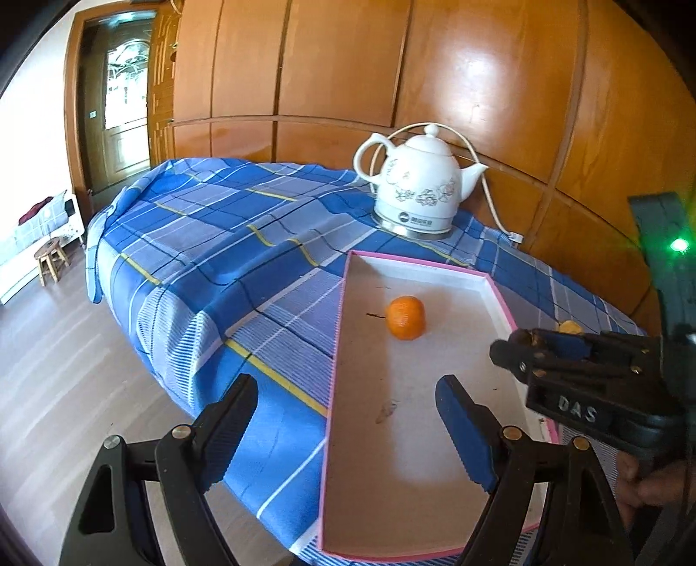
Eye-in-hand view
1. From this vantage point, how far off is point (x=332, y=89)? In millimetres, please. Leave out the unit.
534
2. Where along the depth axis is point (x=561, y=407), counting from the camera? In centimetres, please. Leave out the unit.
8.0
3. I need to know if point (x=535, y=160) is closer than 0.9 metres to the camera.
Yes.
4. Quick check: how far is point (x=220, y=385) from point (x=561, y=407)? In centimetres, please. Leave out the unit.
24.0
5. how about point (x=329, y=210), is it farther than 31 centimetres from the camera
Yes.
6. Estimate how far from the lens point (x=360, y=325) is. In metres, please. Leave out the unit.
0.262
